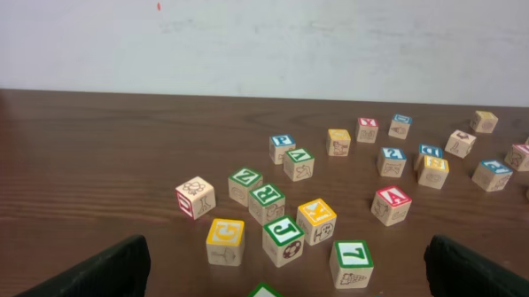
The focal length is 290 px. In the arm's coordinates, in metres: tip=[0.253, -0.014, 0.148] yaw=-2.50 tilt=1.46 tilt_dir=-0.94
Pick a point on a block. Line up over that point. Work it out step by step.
Block: at (315, 220)
Spot straight below the gripper: below the image
Gap right in the image ≈ 0.040 m
Gap up in the image ≈ 0.141 m
Image right, in the arm's axes = (cos(yaw), sin(yaw)) = (cos(-2.50), sin(-2.50)) = (-0.801, -0.598)
Image up, in the arm's axes = (-sin(yaw), cos(yaw)) = (0.598, -0.801)
Move = gap right · image right + gap up · image up = 0.040 · (-0.801, -0.598) + 0.141 · (0.598, -0.801) = (0.052, -0.137) m
New position = tip + move = (0.253, -0.014) + (0.052, -0.137) = (0.305, -0.151) m
Length of the move = √(0.052² + (-0.137)²) = 0.147 m
Lined up already (within 0.02 m)? 0.147 ≥ 0.02, so no
